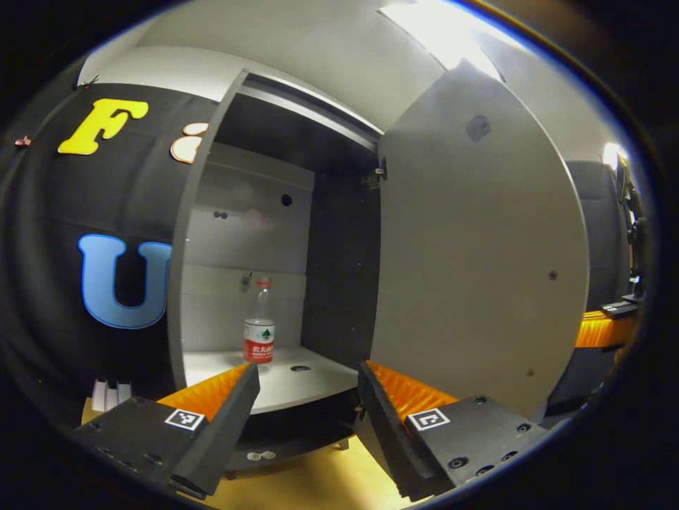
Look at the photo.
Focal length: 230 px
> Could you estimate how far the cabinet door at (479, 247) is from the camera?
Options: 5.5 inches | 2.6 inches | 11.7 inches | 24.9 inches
11.7 inches
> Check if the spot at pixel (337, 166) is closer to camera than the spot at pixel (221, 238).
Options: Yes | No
No
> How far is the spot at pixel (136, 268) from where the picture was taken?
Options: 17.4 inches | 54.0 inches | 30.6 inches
17.4 inches
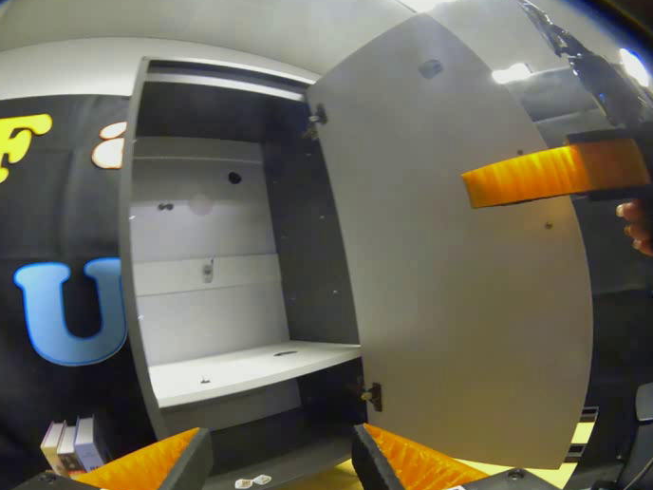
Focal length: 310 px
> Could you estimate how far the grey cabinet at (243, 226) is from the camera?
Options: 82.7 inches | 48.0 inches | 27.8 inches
27.8 inches
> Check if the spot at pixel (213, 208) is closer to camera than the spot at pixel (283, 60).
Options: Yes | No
Yes
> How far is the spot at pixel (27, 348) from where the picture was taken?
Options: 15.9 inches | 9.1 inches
15.9 inches
